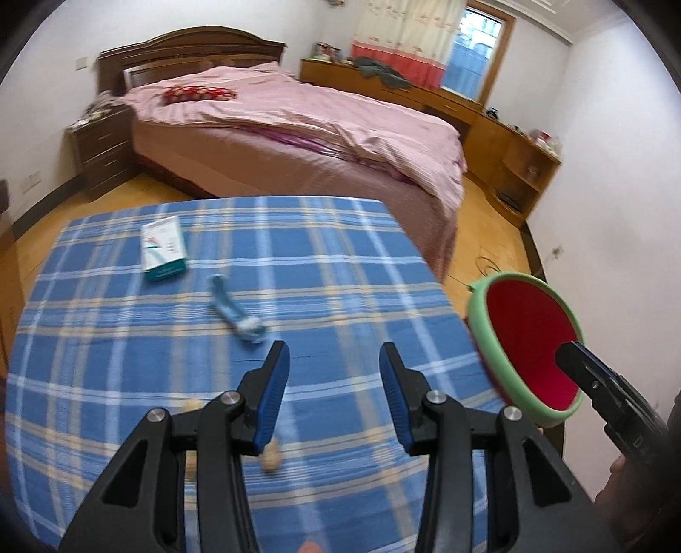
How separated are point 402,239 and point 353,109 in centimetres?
131.3

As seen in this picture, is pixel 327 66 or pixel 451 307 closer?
pixel 451 307

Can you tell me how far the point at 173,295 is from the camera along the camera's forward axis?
227 mm

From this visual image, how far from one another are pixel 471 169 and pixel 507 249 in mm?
1327

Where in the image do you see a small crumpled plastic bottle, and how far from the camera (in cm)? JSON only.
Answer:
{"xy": [238, 313], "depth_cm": 22.5}

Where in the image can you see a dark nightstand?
[102,149]

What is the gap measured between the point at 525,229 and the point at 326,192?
2.038 m

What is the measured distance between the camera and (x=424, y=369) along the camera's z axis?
9.14 inches

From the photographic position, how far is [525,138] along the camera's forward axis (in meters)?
1.699

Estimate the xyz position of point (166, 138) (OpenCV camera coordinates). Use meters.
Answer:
(-0.890, -0.743, 0.992)

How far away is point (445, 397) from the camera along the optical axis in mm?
75

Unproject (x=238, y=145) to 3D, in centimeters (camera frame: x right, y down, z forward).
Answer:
(-38.4, -52.9, 87.0)

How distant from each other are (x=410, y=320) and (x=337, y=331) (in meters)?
0.082

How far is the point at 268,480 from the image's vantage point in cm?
14.2

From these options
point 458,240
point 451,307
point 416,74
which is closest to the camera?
point 451,307

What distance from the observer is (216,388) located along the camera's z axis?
0.591 ft

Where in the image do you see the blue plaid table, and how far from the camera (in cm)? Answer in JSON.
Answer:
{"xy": [128, 362], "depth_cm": 16.7}

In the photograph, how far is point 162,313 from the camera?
210 millimetres

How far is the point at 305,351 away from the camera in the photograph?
0.222 meters

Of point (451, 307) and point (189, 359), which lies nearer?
point (189, 359)
